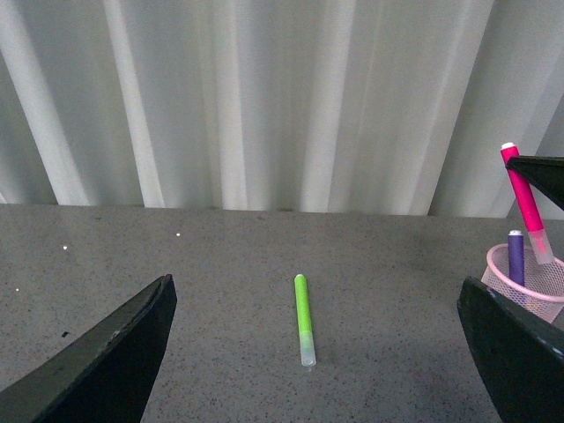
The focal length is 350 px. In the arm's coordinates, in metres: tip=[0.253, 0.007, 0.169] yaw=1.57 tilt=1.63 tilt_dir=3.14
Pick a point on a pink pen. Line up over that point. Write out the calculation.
Pink pen: pixel (523, 194)
Where the gripper would land: below the picture
Gap right in the picture ≈ 0.219 m
Gap up in the picture ≈ 0.214 m
Picture right, in the arm's axes = (cos(yaw), sin(yaw)) = (cos(1.57), sin(1.57)) = (0.001, 1.000)
Picture up, in the arm's axes = (-sin(yaw), cos(yaw)) = (-1.000, 0.001)
Move = gap right × picture right + gap up × picture up = 0.219 × (0.001, 1.000) + 0.214 × (-1.000, 0.001) = (-0.214, 0.219) m
Goal = tip + move = (0.253, 0.007) + (-0.214, 0.219) = (0.039, 0.226) m
Length of the move = √((-0.214)² + 0.219²) = 0.306 m
Lined up already (within 0.02 m)? 0.306 ≥ 0.02, so no
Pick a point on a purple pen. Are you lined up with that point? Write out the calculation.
Purple pen: pixel (515, 247)
Where the gripper would land: below the picture
Gap right in the picture ≈ 0.270 m
Gap up in the picture ≈ 0.263 m
Picture right, in the arm's axes = (cos(yaw), sin(yaw)) = (cos(1.57), sin(1.57)) = (0.001, 1.000)
Picture up, in the arm's axes = (-sin(yaw), cos(yaw)) = (-1.000, 0.001)
Move = gap right × picture right + gap up × picture up = 0.270 × (0.001, 1.000) + 0.263 × (-1.000, 0.001) = (-0.263, 0.270) m
Goal = tip + move = (0.253, 0.007) + (-0.263, 0.270) = (-0.010, 0.277) m
Length of the move = √((-0.263)² + 0.270²) = 0.377 m
Lined up (within 0.02 m)? 0.377 ≥ 0.02, so no
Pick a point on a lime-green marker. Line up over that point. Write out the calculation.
Lime-green marker: pixel (302, 301)
Where the gripper would land: below the picture
Gap right in the picture ≈ 0.026 m
Gap up in the picture ≈ 0.269 m
Picture right, in the arm's axes = (cos(yaw), sin(yaw)) = (cos(1.57), sin(1.57)) = (0.001, 1.000)
Picture up, in the arm's axes = (-sin(yaw), cos(yaw)) = (-1.000, 0.001)
Move = gap right × picture right + gap up × picture up = 0.026 × (0.001, 1.000) + 0.269 × (-1.000, 0.001) = (-0.269, 0.026) m
Goal = tip + move = (0.253, 0.007) + (-0.269, 0.026) = (-0.016, 0.033) m
Length of the move = √((-0.269)² + 0.026²) = 0.270 m
Lined up already (within 0.02 m)? 0.270 ≥ 0.02, so no
